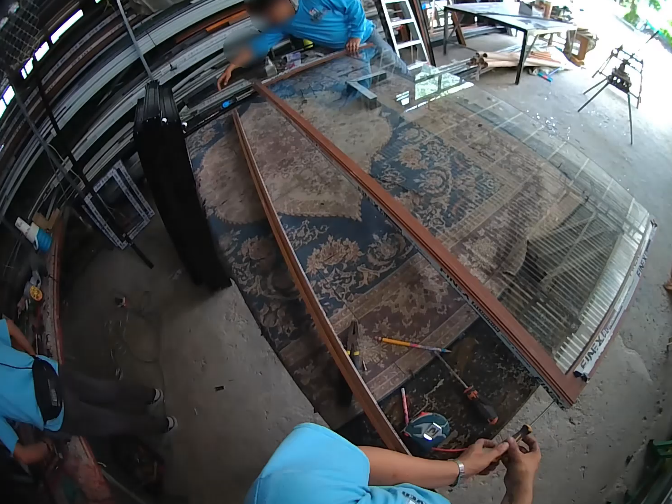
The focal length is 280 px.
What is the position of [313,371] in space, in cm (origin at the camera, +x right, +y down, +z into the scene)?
(-5.8, 27.6, 61.1)

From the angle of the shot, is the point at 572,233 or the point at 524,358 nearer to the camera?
the point at 524,358

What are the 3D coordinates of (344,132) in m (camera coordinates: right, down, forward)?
(0.025, -0.479, 1.059)

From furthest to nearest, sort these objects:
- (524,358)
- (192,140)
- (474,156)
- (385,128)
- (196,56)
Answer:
(196,56), (192,140), (385,128), (474,156), (524,358)

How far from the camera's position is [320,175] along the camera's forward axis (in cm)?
93.8

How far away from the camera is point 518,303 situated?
57.7 cm

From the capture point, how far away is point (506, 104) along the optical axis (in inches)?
80.23

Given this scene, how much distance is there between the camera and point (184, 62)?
169.0cm

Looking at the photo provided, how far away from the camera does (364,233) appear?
780 millimetres

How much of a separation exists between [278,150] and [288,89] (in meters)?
0.600

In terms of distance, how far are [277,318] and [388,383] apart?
31.2cm

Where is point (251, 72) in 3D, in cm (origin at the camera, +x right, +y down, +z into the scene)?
(-63.6, -123.2, 160.6)

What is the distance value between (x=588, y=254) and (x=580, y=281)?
8.8cm

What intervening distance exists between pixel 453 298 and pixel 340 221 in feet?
1.271

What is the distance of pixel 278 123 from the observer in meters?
1.182

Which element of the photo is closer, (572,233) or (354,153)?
(572,233)

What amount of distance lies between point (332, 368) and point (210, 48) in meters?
2.642

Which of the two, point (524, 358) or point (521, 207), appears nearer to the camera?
point (524, 358)

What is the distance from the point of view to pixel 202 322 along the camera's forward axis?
4.992 ft

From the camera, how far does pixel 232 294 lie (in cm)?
157.9

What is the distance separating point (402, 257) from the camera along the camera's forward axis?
2.354 ft

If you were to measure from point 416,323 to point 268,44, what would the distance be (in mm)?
1738

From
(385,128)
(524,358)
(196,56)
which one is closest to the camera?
(524,358)
